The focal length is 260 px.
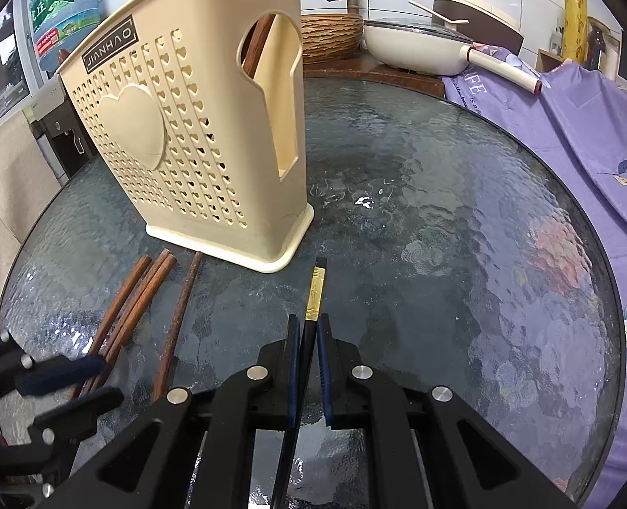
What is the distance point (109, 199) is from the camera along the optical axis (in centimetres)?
23.7

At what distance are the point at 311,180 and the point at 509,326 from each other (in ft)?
0.611

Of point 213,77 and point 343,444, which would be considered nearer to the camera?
point 213,77

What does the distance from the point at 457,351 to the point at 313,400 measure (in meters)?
0.080

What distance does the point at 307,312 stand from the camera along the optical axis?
0.435 feet

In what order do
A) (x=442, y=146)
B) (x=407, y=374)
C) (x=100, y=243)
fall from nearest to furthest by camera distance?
(x=407, y=374)
(x=100, y=243)
(x=442, y=146)

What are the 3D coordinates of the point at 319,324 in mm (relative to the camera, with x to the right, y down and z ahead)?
(3, 31, 113)

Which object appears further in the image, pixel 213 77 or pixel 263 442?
pixel 263 442

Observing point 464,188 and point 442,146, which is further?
point 442,146

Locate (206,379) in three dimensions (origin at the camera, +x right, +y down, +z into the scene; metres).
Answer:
(-0.056, 0.066, 0.118)

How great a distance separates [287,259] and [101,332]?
5.47 inches

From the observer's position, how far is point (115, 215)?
21.4 centimetres

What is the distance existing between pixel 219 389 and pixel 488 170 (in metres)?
0.292

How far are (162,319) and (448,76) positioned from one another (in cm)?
69.9

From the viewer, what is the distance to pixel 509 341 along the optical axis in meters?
0.116

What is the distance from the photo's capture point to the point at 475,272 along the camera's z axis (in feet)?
0.484

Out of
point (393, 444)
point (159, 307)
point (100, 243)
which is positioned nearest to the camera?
point (393, 444)

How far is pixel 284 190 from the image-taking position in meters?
0.133

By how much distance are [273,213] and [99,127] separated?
0.120 metres

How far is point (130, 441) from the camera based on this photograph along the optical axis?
0.136 ft

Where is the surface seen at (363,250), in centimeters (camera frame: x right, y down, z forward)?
(3.2, -0.3, 16.4)

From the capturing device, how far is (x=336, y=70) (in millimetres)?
483

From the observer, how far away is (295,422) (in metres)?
0.067
